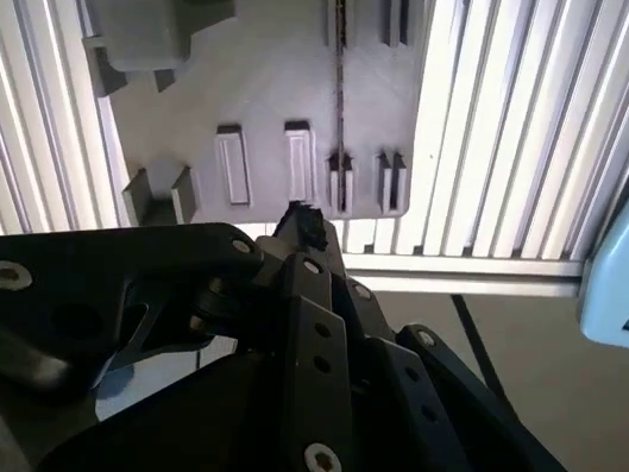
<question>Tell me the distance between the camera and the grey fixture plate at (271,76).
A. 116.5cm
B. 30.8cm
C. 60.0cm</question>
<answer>B</answer>
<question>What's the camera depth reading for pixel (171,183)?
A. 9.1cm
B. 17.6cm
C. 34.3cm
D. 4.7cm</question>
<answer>C</answer>
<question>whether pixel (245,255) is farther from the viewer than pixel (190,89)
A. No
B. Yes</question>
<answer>A</answer>
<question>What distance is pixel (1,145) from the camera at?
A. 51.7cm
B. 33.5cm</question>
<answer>B</answer>
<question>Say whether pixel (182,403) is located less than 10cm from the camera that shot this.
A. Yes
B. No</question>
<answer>A</answer>
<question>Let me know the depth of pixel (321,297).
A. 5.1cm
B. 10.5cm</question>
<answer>B</answer>
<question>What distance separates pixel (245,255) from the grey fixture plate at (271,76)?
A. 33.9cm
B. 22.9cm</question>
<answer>B</answer>
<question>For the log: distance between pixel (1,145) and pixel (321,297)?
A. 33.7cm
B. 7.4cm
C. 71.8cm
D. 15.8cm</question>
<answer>A</answer>
